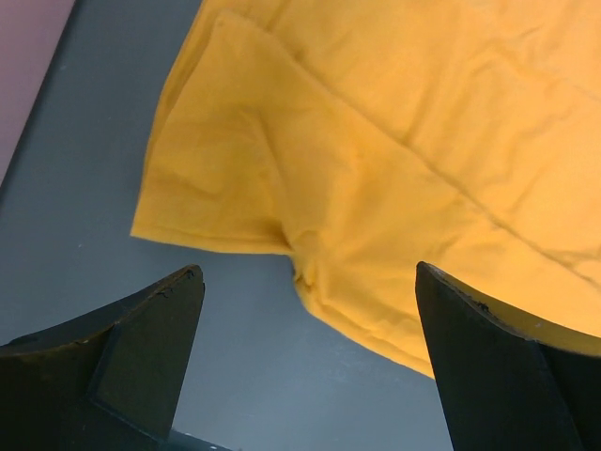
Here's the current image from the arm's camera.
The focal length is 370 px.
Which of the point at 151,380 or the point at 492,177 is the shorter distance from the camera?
The point at 151,380.
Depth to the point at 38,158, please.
Approximately 19.8cm.
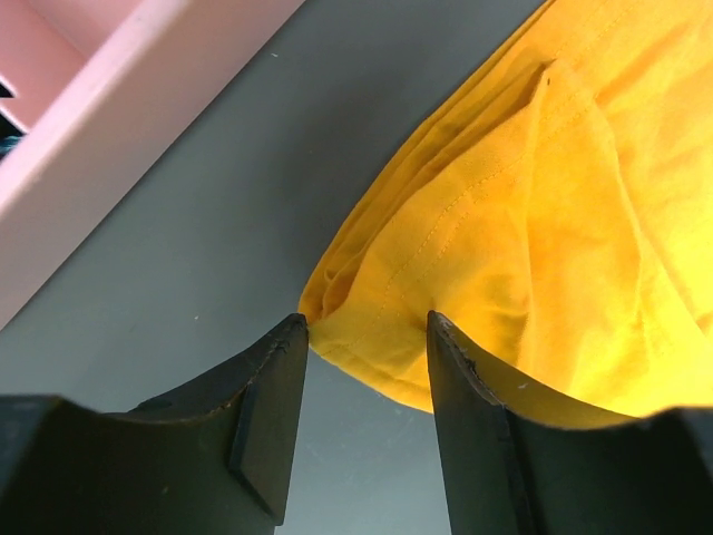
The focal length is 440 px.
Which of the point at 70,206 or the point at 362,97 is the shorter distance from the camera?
The point at 70,206.
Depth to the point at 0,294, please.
Approximately 11.1cm.
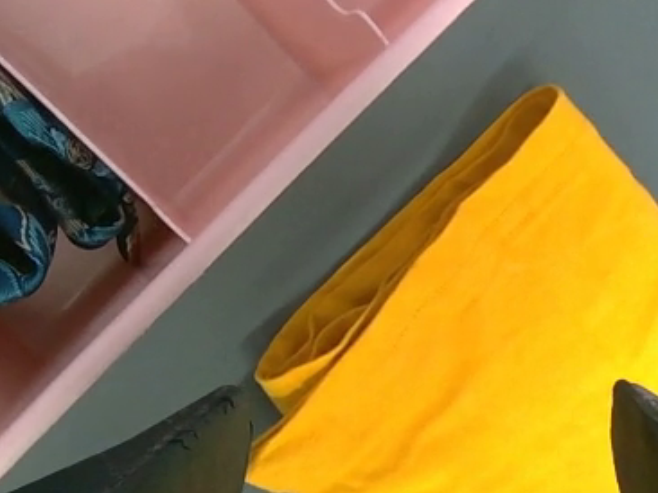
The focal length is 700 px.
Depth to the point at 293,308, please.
Approximately 23.2cm.
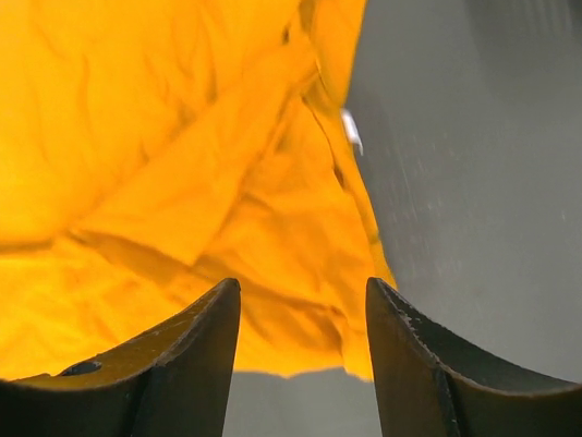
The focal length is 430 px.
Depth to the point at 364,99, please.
Approximately 23.0cm.
